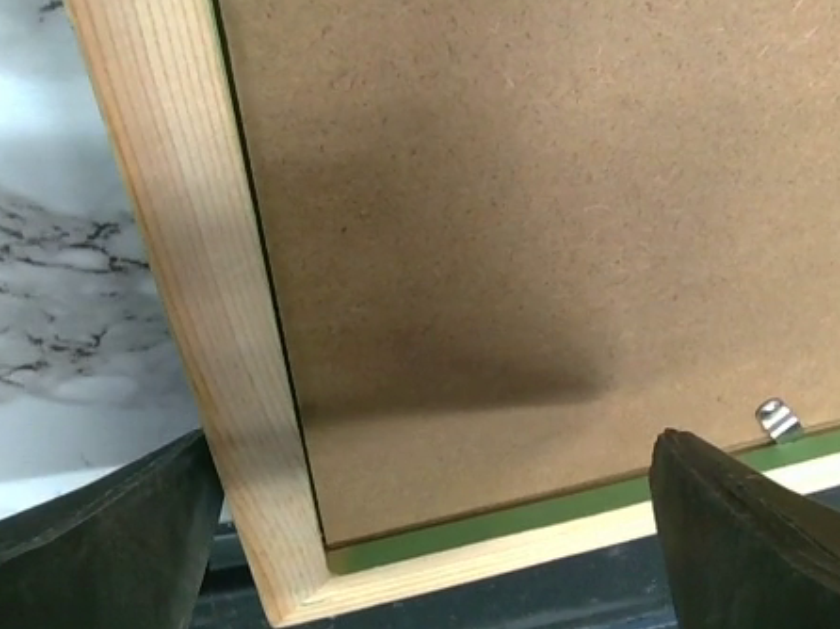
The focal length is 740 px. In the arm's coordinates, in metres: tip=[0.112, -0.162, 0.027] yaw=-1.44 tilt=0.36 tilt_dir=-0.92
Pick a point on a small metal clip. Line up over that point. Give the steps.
Small metal clip: pixel (780, 422)
Spot straight below the gripper: (425, 407)
Gap right in the image ≈ 0.098 m
Gap up in the image ≈ -0.033 m
Image right, in the arm's axes = (cos(yaw), sin(yaw)) = (cos(-1.44), sin(-1.44)) = (0.130, -0.991)
Image up, in the arm's axes = (-sin(yaw), cos(yaw)) = (0.991, 0.130)
Move = gap right × image right + gap up × image up = 0.098 × (0.130, -0.991) + (-0.033) × (0.991, 0.130) = (-0.020, -0.101) m
Goal = tip + move = (0.112, -0.162) + (-0.020, -0.101) = (0.092, -0.263) m
Distance to move = √((-0.020)² + (-0.101)²) = 0.103 m
Lined up already (within 0.02 m)? 0.103 ≥ 0.02, so no
